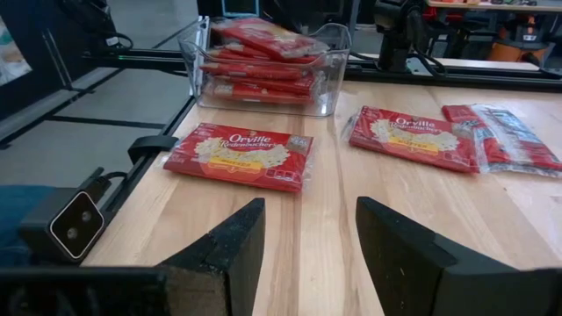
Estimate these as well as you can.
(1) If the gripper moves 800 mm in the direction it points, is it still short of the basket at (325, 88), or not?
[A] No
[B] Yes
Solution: A
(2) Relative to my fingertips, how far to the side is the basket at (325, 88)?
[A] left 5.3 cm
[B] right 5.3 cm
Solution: B
